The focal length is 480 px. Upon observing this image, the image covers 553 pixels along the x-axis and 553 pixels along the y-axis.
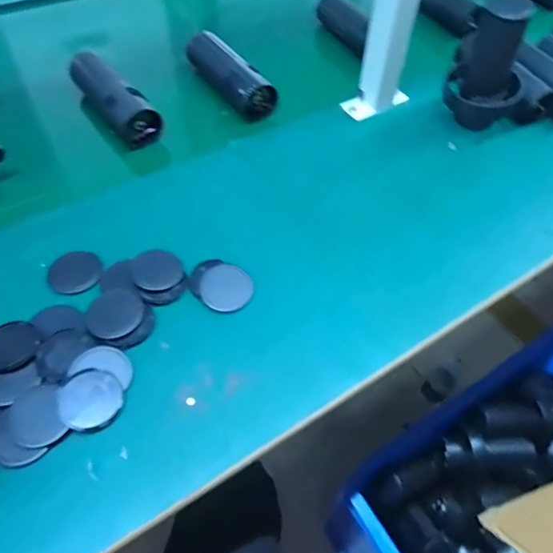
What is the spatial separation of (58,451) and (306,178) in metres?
0.413

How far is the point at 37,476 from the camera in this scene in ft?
1.289

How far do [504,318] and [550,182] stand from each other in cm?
93.6

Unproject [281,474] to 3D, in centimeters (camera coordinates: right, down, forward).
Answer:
(1.1, 42.6, 107.9)

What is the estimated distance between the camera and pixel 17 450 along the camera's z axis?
397 mm

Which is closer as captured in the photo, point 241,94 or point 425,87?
point 241,94

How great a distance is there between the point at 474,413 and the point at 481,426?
0.023 metres

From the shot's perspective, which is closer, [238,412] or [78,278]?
[238,412]

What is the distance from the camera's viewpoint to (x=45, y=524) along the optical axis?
1.237 ft

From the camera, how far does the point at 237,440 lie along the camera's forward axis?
0.409m

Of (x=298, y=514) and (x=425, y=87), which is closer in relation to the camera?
(x=425, y=87)

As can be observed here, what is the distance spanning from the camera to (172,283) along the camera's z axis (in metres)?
0.487

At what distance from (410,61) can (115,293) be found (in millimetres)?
560

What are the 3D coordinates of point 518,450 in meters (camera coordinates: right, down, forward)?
(0.415, 0.295, 0.829)

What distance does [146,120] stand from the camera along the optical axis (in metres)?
0.604

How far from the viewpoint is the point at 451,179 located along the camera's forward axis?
2.075ft

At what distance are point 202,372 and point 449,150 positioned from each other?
1.466 feet

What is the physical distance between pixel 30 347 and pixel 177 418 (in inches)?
5.74

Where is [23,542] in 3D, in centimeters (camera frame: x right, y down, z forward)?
(-18.3, 19.1, 37.2)

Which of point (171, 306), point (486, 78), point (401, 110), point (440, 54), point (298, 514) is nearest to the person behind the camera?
point (171, 306)

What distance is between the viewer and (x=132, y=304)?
467 millimetres

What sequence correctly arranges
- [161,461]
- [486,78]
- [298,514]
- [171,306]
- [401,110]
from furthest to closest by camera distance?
[298,514], [401,110], [486,78], [171,306], [161,461]

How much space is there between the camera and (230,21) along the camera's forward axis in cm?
88.6
